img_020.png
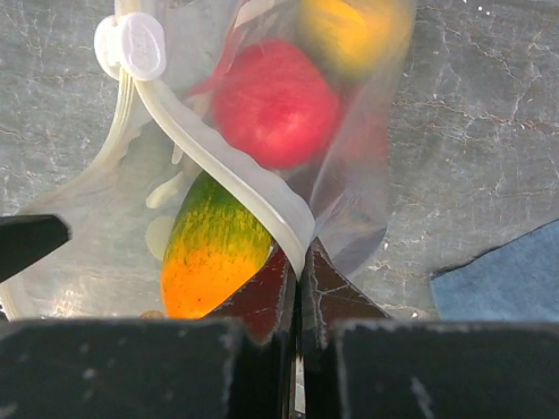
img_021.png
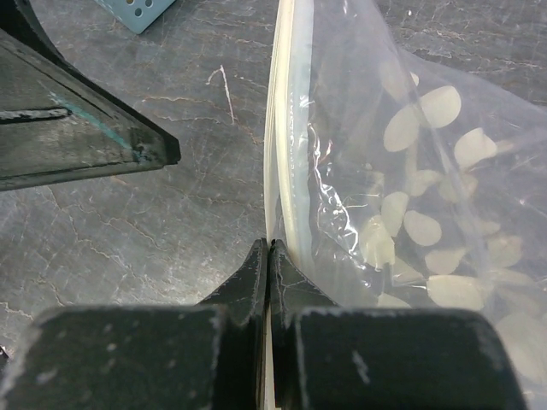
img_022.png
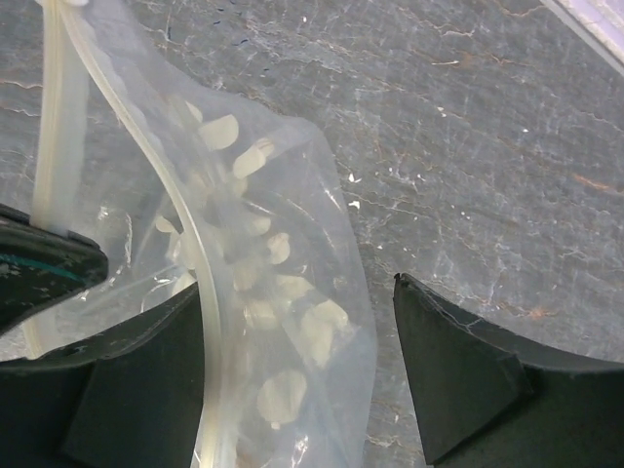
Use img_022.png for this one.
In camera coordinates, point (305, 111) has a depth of 35.0 cm.
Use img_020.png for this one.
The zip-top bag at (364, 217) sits 38.1 cm from the camera.
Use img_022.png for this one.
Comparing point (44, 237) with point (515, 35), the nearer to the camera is point (44, 237).
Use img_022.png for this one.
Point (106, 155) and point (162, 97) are 6.5 cm apart.
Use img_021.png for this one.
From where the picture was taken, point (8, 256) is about 31.8 cm away.
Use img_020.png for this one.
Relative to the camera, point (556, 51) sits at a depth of 32.9 cm.
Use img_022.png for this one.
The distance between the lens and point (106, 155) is 29.9 cm.
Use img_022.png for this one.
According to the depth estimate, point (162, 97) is 31.3 cm from the camera.
